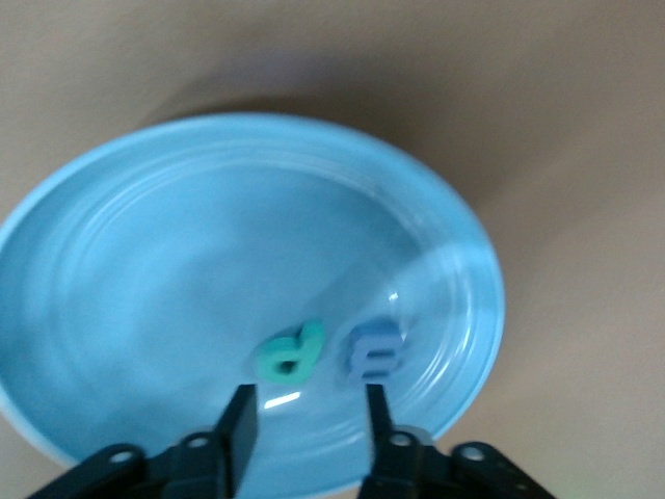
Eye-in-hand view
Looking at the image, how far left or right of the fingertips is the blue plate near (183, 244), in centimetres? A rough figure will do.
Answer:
left: 5 cm
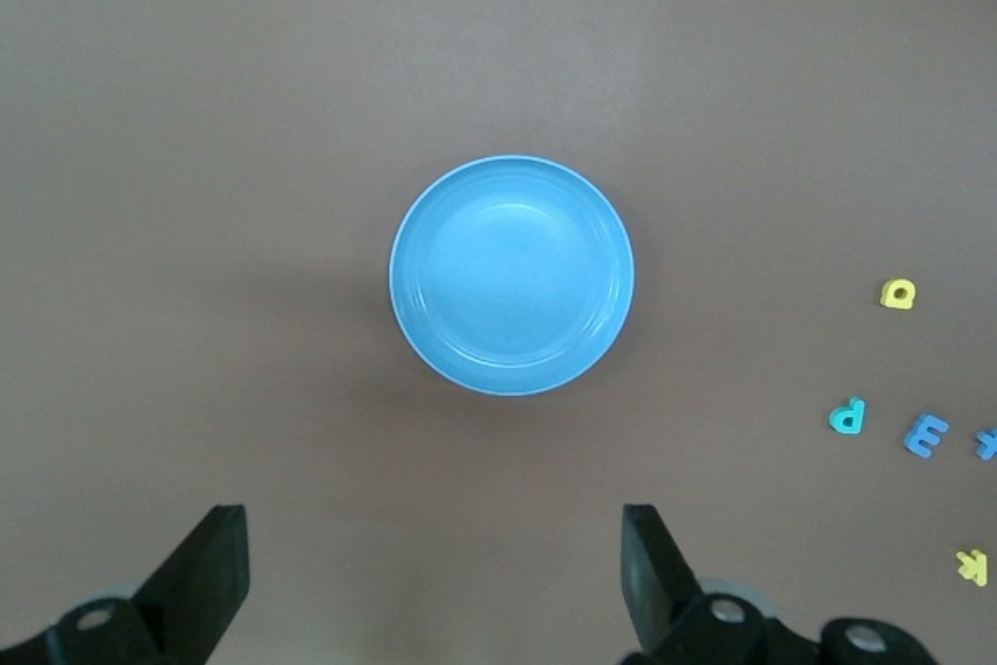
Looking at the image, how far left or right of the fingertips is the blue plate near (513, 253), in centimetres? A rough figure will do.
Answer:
right: 4 cm
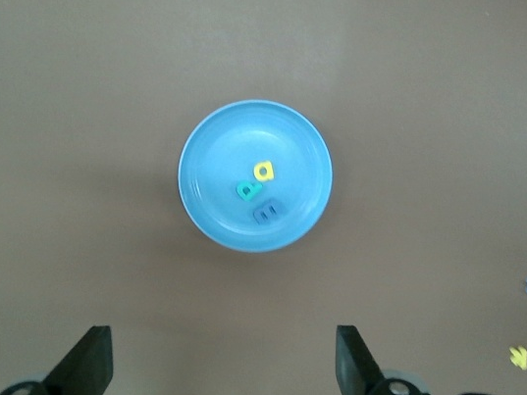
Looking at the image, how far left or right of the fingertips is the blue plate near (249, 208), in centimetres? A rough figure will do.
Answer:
right: 1 cm
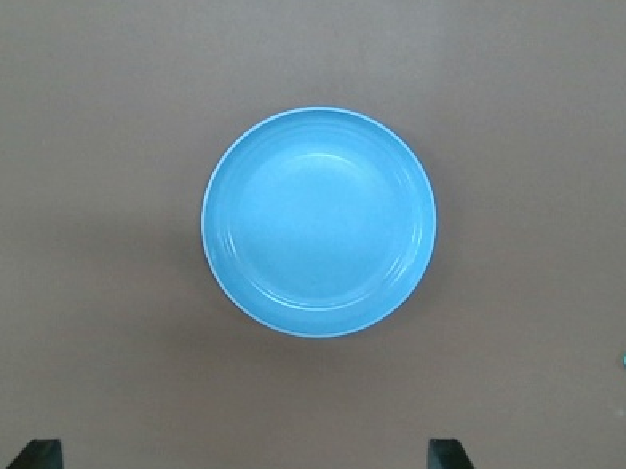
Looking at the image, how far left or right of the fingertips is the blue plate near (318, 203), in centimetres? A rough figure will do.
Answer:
right: 4 cm
